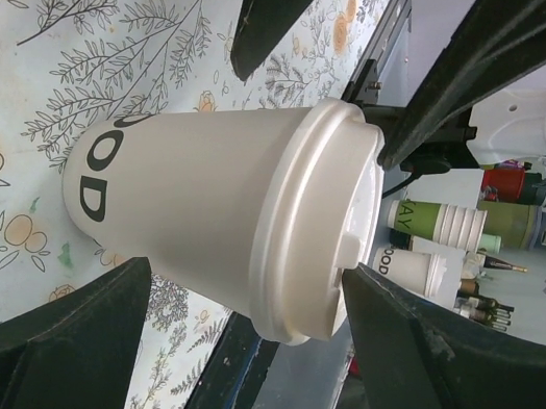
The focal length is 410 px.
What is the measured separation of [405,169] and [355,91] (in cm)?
11.3

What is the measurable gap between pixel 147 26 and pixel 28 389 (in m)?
0.182

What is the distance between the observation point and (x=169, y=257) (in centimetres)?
14.4

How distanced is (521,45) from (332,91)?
313 mm

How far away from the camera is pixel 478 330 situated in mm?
85

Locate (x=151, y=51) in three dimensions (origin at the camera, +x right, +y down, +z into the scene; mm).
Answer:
(-62, -77, 206)

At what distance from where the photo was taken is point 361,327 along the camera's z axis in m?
0.127

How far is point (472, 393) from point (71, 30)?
0.599ft

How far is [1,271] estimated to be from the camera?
154mm

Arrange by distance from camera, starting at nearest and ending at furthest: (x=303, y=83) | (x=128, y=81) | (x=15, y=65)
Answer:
(x=15, y=65), (x=128, y=81), (x=303, y=83)

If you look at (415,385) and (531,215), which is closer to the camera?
(415,385)

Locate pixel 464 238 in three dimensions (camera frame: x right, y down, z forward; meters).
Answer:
(0.377, 0.069, 0.823)

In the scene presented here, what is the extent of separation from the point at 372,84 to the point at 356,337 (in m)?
0.474

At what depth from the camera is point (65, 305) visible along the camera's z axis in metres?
0.094

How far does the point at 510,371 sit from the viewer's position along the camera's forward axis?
56 millimetres

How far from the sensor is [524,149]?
398mm

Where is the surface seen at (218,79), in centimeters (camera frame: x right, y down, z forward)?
(-3.5, -7.9, 26.1)

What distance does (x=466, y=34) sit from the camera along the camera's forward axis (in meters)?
0.112

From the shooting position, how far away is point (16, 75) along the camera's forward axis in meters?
0.148

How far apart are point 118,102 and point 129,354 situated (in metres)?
0.122

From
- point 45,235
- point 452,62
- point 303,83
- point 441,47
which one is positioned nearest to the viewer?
point 452,62

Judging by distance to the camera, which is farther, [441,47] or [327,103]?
[441,47]
